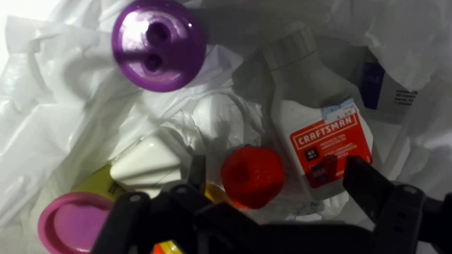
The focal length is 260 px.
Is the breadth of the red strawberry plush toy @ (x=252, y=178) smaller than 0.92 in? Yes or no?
no
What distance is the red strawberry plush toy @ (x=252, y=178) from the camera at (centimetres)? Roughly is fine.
It's roughly 17 cm from the lens.
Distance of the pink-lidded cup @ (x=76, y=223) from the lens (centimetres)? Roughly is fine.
It's about 16 cm away.
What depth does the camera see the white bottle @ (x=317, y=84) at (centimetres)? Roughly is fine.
About 16 cm from the camera.
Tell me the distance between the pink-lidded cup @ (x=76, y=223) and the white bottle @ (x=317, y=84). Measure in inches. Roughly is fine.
Best guess: 7 in.
